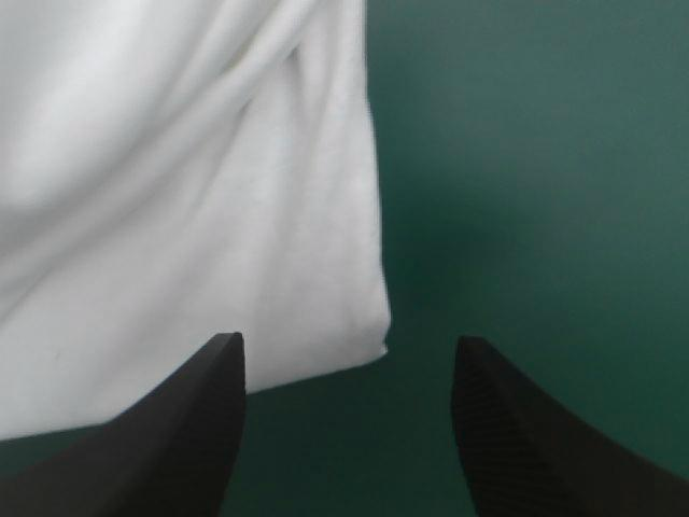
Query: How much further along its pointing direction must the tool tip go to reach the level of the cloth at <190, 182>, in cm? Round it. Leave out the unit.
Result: 3
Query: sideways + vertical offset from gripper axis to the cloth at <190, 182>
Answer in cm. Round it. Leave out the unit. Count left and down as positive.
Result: (4, -4)
